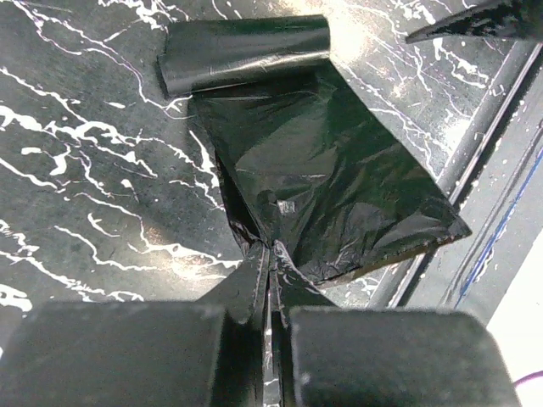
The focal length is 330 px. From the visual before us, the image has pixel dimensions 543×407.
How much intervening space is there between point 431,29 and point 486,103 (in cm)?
21.8

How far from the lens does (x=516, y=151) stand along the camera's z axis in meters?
0.36

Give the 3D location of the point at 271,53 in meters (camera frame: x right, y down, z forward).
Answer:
(-0.001, -0.112, 0.241)

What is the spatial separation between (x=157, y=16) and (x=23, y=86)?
10.8 centimetres

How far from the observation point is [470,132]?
1.120 ft

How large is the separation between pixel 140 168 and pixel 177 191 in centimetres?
3.4

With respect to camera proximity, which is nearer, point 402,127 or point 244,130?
point 244,130

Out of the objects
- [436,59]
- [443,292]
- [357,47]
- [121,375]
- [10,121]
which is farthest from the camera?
[443,292]

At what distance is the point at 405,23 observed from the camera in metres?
0.30

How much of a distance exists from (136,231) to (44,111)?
0.11 metres

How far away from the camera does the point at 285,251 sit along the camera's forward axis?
0.13 m

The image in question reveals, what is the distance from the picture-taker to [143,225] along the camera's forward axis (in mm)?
269

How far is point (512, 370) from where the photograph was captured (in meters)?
0.41

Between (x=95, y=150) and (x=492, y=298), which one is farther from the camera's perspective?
(x=492, y=298)

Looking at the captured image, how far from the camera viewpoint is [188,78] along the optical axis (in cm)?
24.1

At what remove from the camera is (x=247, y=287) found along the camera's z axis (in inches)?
3.60

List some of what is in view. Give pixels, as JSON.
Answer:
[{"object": "trash bags", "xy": [322, 170]}]

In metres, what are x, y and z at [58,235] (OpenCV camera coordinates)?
(-0.165, 0.022, 0.253)
